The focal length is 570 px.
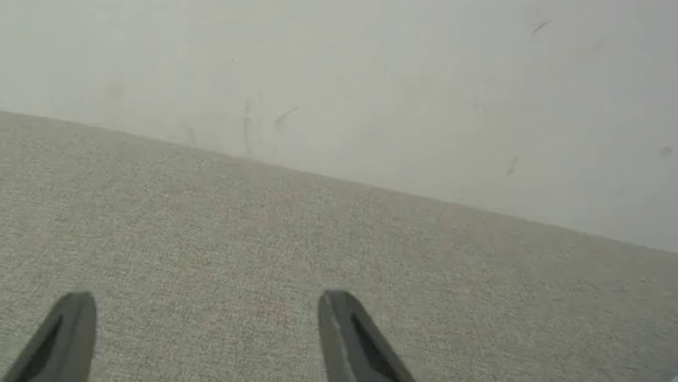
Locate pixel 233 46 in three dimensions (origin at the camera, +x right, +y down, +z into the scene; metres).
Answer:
(-0.102, -0.140, 0.557)

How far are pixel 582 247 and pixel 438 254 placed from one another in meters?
0.129

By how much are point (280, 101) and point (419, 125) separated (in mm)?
137

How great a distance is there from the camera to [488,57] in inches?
21.96

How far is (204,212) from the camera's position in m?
0.348

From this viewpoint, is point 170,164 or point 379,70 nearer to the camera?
point 170,164

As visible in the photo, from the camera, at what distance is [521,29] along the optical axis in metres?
0.547

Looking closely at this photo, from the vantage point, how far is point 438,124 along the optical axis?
58.8 cm

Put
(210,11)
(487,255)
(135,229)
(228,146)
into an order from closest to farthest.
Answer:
(135,229)
(487,255)
(210,11)
(228,146)

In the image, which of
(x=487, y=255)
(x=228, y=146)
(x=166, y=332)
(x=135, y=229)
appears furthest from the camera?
(x=228, y=146)

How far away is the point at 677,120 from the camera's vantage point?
581 millimetres

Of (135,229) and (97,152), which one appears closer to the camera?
(135,229)

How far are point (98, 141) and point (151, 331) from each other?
23.6 cm

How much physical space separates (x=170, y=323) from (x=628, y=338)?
0.241 metres

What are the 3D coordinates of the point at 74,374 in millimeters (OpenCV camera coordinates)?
(-40, 28, 80)

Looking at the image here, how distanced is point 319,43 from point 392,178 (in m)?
0.157

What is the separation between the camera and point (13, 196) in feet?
1.047

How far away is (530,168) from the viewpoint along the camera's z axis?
1.988ft

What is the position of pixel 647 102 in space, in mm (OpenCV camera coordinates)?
(271, -78, 574)

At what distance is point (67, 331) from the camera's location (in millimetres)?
84

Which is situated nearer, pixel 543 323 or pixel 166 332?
pixel 166 332

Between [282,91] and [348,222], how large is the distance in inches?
9.47

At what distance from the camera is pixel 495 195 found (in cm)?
62.0
